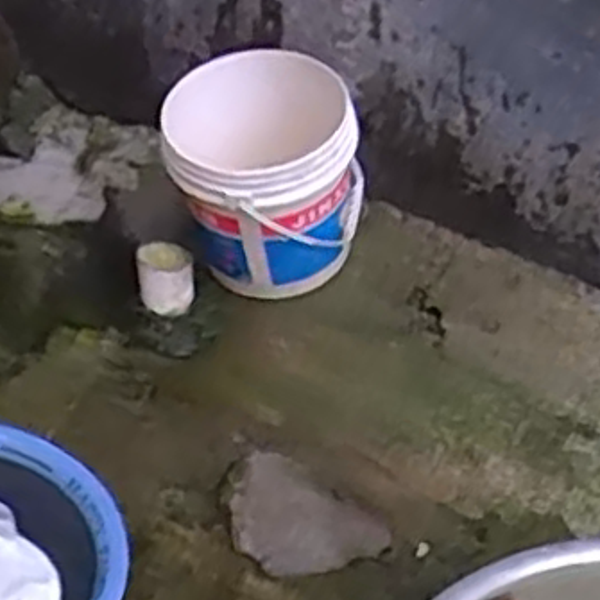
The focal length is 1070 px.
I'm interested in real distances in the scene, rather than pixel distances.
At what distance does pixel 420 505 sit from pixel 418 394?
6.89 inches

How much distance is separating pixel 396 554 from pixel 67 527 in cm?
38.6

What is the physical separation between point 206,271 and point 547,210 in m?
0.492

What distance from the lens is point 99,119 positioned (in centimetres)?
187.0

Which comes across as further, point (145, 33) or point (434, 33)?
point (145, 33)

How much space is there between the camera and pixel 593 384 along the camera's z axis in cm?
143.8

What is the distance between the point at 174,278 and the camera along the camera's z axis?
149.4 cm

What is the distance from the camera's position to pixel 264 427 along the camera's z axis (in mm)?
1401

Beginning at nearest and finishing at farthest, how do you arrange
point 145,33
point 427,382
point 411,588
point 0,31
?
point 411,588, point 427,382, point 145,33, point 0,31

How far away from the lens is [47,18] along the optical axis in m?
1.807

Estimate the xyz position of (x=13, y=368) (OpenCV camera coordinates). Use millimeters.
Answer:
(-384, 93, 1455)

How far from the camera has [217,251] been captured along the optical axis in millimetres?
1535

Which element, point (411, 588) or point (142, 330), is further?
point (142, 330)

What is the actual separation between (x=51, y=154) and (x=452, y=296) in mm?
764

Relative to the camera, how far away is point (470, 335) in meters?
1.485

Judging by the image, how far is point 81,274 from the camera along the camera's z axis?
65.11 inches

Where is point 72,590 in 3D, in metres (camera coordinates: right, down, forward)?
(-0.228, 0.292, 1.068)

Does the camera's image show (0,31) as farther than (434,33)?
Yes

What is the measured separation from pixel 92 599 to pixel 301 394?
0.464m

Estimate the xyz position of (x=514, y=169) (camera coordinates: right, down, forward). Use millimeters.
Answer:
(295, -177, 1482)

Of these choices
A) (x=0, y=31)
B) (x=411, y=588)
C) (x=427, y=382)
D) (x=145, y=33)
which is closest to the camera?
(x=411, y=588)

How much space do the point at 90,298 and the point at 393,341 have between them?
0.452 metres

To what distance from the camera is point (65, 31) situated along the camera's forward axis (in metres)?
1.801
